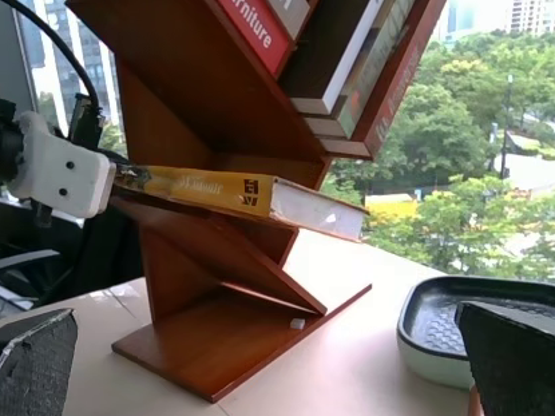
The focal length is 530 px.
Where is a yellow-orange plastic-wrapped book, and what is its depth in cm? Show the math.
Location: (242, 194)
Endpoints: (236, 215), (245, 174)
Size in the image = √((245 - 236)² + (215 - 174)²) = 42 px
Physical size ≈ 2.8 cm
Depth = focal length · physical size / size in the image = 530 · 2.8 / 42 = 35.3 cm
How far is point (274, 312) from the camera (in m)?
0.594
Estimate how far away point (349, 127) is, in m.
0.461
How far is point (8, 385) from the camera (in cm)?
7.2
